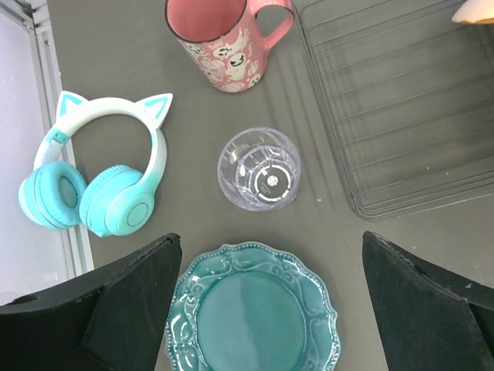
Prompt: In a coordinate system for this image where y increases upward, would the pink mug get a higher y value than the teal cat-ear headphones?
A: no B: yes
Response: B

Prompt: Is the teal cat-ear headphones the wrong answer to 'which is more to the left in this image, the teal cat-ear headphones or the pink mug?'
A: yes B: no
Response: B

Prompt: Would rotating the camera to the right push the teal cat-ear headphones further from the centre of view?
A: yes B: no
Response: A

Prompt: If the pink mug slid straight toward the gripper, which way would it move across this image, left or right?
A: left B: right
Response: B

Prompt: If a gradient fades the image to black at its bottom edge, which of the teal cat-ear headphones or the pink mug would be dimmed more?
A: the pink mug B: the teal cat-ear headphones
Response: B

